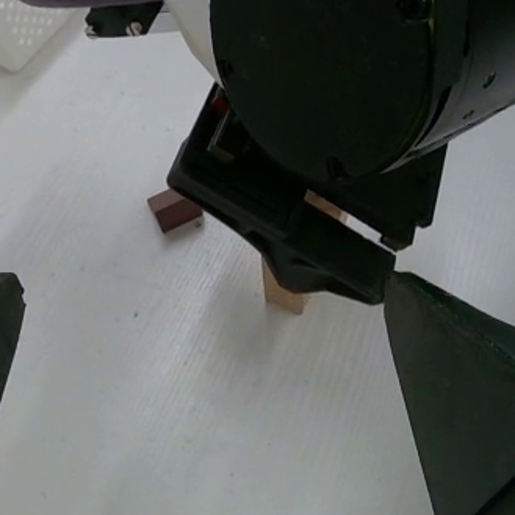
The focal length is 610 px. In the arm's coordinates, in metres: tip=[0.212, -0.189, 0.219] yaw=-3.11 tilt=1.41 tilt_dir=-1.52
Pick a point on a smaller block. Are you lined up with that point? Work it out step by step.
Smaller block: pixel (174, 212)
Where the gripper would land if it went straight down: (255, 442)
Error right in the picture ≈ -0.046 m
Error up in the picture ≈ 0.138 m
Picture right, in the arm's axes = (cos(yaw), sin(yaw)) = (cos(-3.11), sin(-3.11)) = (-1.000, -0.032)
Picture up, in the arm's axes = (-sin(yaw), cos(yaw)) = (0.032, -1.000)
Move = error right * picture right + error up * picture up = -0.046 * (-1.000, -0.032) + 0.138 * (0.032, -1.000) = (0.050, -0.137) m
Goal = tip + move = (0.212, -0.189) + (0.050, -0.137) = (0.262, -0.326) m
Length of the move = sqrt(0.050^2 + (-0.137)^2) = 0.146 m
Lined up (within 0.02 m)? 0.146 >= 0.02, so no
